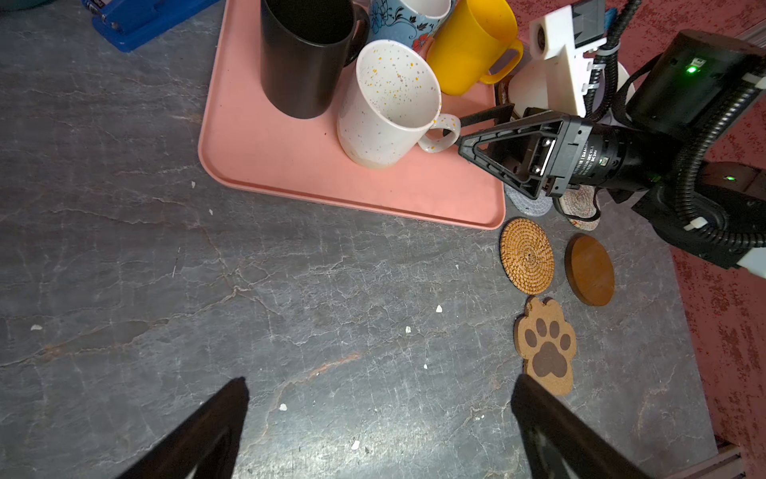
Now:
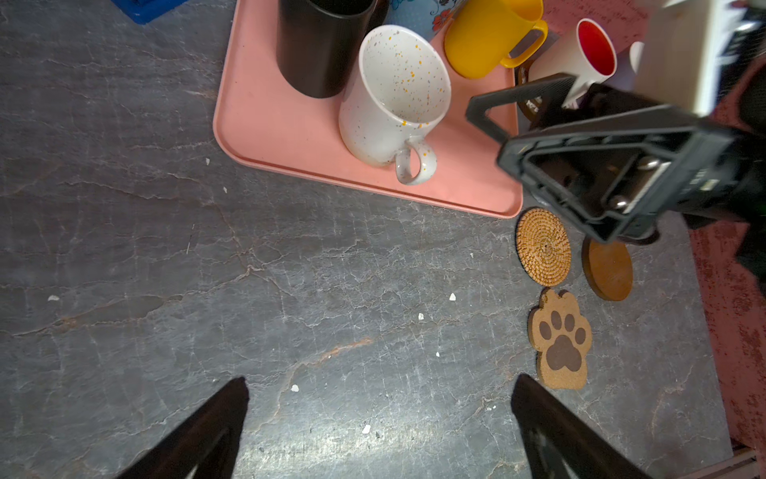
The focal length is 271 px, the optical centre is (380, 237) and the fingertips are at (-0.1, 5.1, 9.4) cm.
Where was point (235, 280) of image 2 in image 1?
[221, 302]
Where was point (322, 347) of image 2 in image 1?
[310, 364]
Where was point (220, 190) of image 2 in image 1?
[206, 212]
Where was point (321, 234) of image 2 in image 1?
[307, 252]
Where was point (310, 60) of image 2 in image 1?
[294, 84]
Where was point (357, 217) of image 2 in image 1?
[343, 234]
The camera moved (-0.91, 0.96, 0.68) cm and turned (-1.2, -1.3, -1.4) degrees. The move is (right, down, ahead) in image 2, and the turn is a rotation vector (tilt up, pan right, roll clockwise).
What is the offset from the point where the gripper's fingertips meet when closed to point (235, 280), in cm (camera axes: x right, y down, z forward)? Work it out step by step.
Same point in image 1: (221, 302)
Lens distortion: small, but non-square pixels can throw off triangulation
Estimated depth ≈ 24.3 cm
Right of the camera ≈ -13.1 cm
Down from the camera ≈ 3.6 cm
Offset = (right, down, depth) - fingertips = (-13.1, 3.6, 24.3) - (-0.1, 5.1, 9.4) = (-13.0, -1.5, 14.9) cm
Would the fingertips close on that exact spot? no
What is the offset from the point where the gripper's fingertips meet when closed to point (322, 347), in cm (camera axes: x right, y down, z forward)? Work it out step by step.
Same point in image 1: (310, 364)
Lens distortion: small
Corrected for the turn = (310, 364) rotated by (1.2, 1.3, 1.4) degrees = (314, 355)
Disparity in x = 314 - 322 = -8 px, too small to triangulate
Estimated depth ≈ 26.1 cm
Right of the camera ≈ -5.6 cm
Down from the camera ≈ 9.9 cm
Offset = (right, down, depth) - fingertips = (-5.6, 9.9, 26.1) - (-0.1, 5.1, 9.4) = (-5.5, 4.8, 16.7) cm
Would the fingertips close on that exact spot? no
